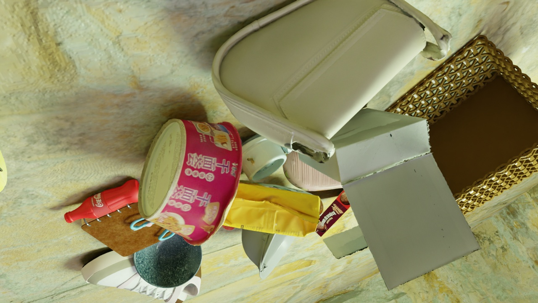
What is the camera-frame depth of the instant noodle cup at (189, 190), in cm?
52.4
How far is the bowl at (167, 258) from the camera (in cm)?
80.8
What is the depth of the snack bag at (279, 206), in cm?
63.6
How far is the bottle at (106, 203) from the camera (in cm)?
60.5
